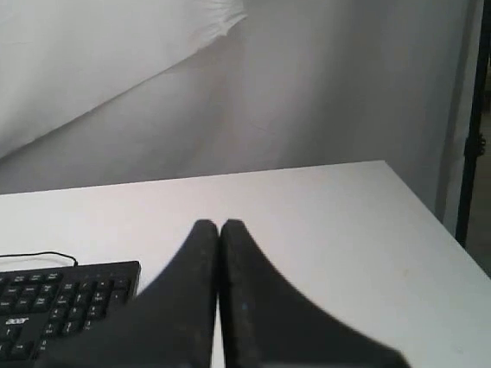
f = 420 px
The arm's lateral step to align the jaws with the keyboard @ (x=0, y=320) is 8.5 in to the left.
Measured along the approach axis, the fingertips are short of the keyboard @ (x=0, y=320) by 10.1 in.
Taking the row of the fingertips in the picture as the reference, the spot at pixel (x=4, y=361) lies below it.
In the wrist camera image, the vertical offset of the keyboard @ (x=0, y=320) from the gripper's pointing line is 9.4 in down.
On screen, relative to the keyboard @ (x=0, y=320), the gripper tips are higher.
